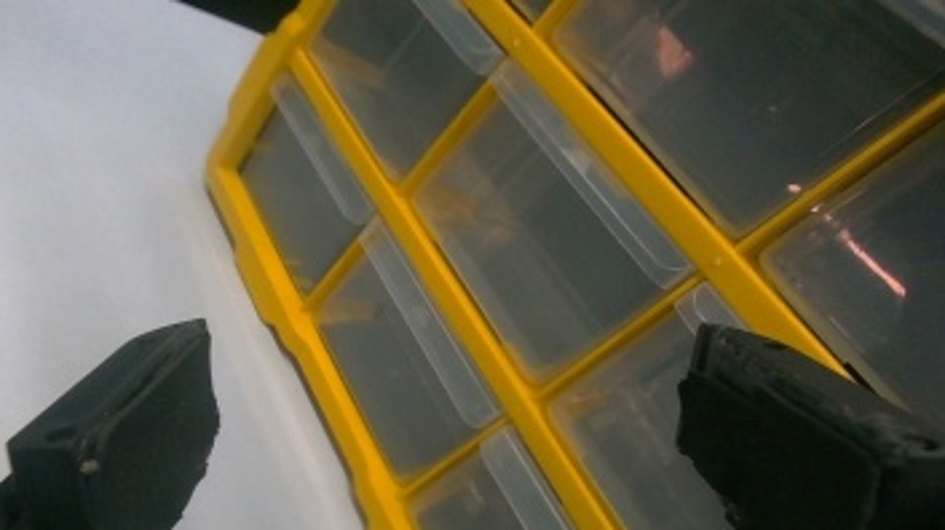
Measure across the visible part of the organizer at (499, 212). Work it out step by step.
Actual size ≈ 29.0 cm
Edge pixels: (269, 321), (940, 321)
Size in pixels = 940 - 269 = 671 px
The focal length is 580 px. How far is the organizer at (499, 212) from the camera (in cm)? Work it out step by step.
Depth = focal length * actual size / size in pixels = 580 * 29.0 / 671 = 25.1 cm
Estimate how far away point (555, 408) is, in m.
0.241
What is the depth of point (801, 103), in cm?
18.6
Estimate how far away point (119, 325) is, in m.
0.291
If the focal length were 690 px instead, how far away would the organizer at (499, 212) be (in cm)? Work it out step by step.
Depth = focal length * actual size / size in pixels = 690 * 29.0 / 671 = 29.8 cm
